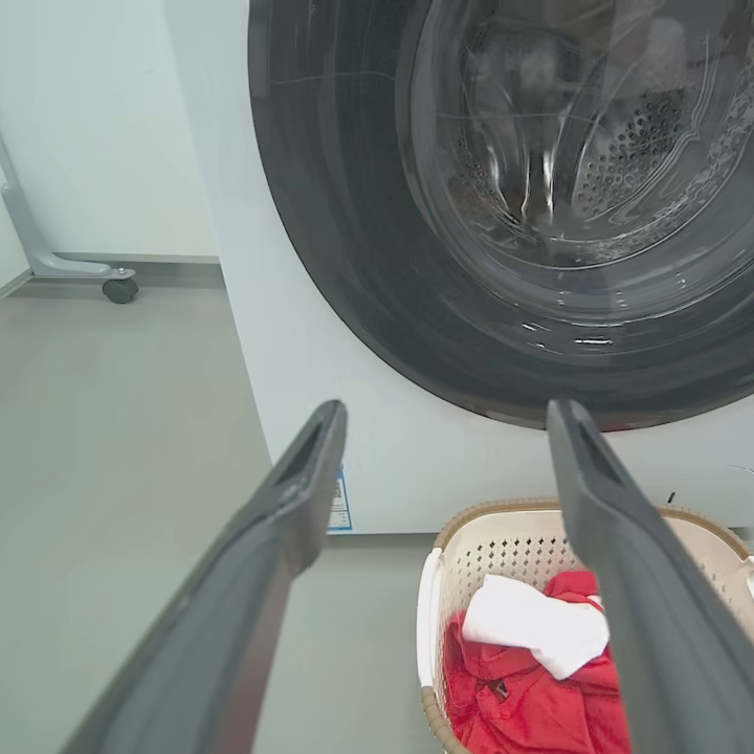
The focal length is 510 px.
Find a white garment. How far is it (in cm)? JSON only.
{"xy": [514, 616], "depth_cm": 46.3}
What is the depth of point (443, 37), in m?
0.327
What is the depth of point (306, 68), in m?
0.311
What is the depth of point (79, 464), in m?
0.739
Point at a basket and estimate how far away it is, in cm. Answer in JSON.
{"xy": [501, 537], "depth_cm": 51.6}
